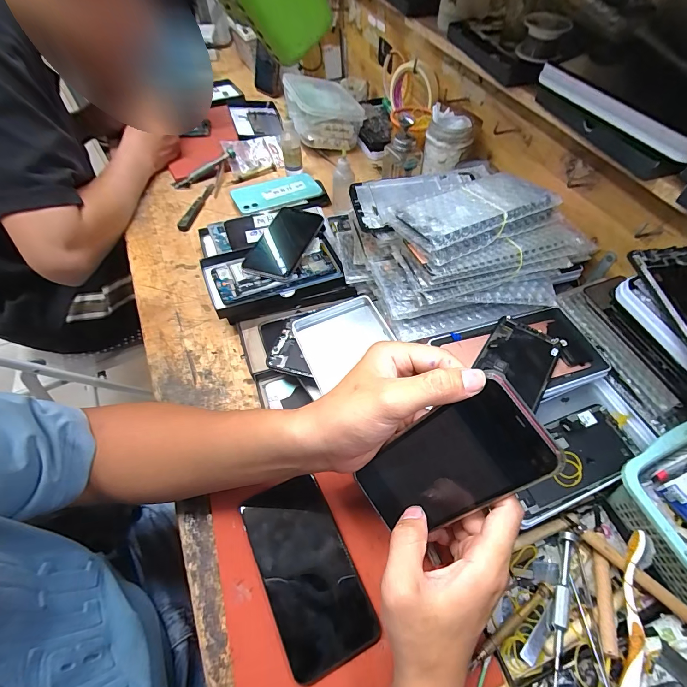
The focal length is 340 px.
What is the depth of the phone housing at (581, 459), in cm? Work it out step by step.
Opposite edges: (519, 497), (626, 436)
Actual span: about 12.9 cm
Apparent span = sqrt((626 - 519)^2 + (497 - 436)^2) = 123 px
Depth = focal length * actual span / apparent span = 340 * 12.9 / 123 = 35.7 cm
